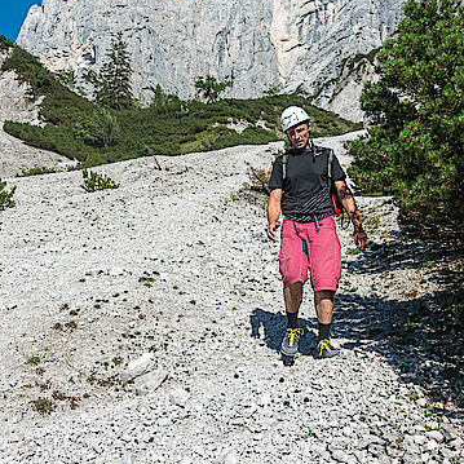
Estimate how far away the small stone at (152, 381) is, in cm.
545.5
